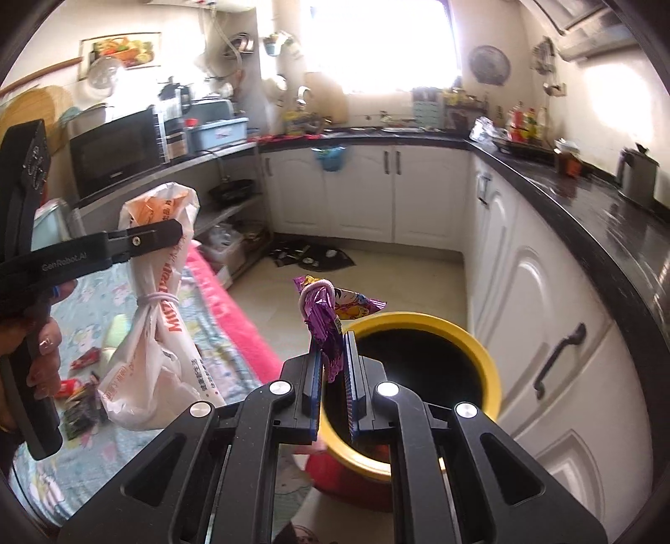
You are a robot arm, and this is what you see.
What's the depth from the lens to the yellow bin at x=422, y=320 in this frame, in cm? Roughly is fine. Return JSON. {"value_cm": 40}
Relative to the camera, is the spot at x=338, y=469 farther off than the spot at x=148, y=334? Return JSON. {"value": true}
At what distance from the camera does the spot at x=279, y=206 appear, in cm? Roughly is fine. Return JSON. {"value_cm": 167}
